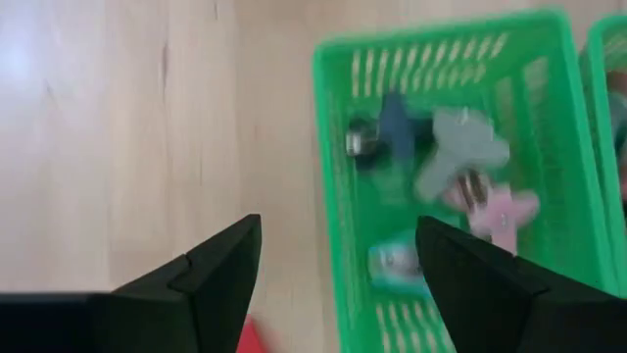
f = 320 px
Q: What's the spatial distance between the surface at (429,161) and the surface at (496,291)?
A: 4.3 in
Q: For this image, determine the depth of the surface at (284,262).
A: 7.9 in
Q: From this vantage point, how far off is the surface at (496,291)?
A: 2.7 in
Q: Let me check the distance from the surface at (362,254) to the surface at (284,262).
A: 1.9 in
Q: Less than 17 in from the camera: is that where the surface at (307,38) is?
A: Yes
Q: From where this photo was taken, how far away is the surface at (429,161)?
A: 6.6 in
